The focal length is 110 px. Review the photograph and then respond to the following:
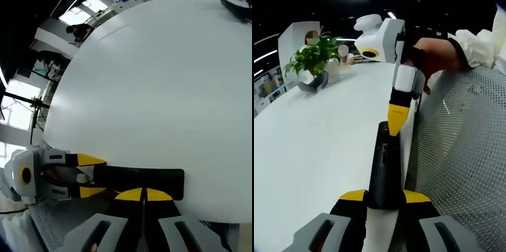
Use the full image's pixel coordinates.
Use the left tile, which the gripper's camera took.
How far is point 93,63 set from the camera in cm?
35.5

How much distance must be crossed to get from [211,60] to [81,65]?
534 mm

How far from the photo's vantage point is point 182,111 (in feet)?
0.424

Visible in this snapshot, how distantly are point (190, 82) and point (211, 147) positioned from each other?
0.305 feet

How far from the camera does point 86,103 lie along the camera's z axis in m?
0.287

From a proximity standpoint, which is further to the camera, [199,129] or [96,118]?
[96,118]

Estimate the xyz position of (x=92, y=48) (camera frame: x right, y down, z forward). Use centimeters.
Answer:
(-19.1, -40.8, 46.3)

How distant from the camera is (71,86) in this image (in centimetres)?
44.0

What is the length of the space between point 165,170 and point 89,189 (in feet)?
0.399

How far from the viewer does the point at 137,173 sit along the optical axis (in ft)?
0.404

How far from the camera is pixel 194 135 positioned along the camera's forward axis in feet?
0.369

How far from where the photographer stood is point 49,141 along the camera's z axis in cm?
47.6

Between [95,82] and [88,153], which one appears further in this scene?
[95,82]

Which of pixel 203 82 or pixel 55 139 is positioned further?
pixel 55 139

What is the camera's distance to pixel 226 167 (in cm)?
7.8

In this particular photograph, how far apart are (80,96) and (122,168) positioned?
286 millimetres

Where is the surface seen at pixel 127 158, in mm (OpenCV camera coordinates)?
(2, 49, 163)

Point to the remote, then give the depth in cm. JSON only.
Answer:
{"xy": [142, 181], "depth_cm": 11.7}
